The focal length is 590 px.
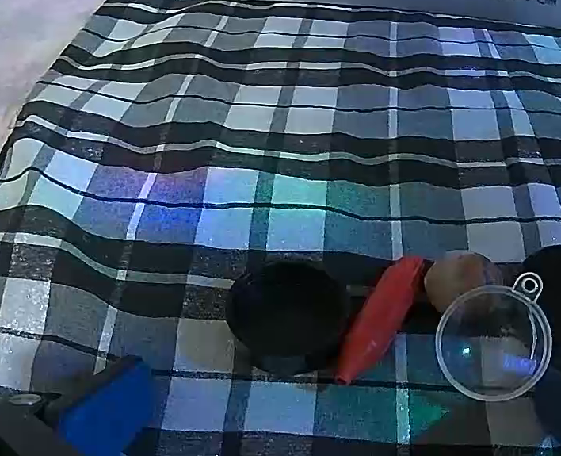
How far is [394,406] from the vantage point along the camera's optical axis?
14.8cm

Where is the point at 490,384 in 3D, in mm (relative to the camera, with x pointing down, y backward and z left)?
(40, -141, -53)

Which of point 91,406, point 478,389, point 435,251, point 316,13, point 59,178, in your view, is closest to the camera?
point 91,406

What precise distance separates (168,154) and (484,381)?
141 millimetres

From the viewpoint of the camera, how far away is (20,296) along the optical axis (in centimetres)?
17.3

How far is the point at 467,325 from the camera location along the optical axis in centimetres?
14.9

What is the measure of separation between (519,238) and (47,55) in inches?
9.94

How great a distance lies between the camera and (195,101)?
243 mm

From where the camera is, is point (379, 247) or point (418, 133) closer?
point (379, 247)

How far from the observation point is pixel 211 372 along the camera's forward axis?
159mm

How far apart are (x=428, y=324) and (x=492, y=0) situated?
0.658ft

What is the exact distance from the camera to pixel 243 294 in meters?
0.165

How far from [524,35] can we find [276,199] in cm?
17.1

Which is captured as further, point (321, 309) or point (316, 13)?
point (316, 13)

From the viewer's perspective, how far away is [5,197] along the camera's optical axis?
0.199 m

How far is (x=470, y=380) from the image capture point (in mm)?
142

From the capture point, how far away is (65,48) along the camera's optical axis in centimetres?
28.0

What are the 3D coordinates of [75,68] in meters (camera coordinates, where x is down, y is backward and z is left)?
(-0.077, -0.272, 0.102)

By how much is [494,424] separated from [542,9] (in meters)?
0.233

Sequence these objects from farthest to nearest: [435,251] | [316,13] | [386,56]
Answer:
[316,13] > [386,56] > [435,251]

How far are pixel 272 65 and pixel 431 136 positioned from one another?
8.4 centimetres

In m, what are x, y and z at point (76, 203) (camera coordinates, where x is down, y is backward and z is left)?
(-0.008, -0.199, 0.072)

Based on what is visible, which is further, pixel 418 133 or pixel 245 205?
pixel 418 133
